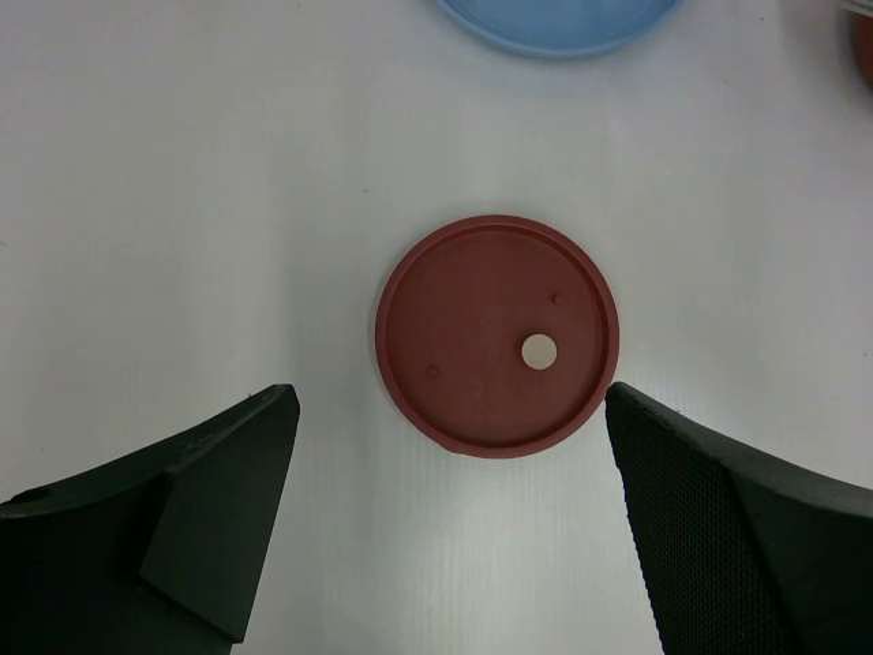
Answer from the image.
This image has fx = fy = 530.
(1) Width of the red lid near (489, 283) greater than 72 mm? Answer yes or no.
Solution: yes
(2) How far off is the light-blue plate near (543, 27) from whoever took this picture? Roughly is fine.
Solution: 339 mm
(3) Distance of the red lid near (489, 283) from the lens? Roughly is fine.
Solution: 324 mm
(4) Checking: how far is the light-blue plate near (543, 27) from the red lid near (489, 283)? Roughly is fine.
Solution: 170 mm
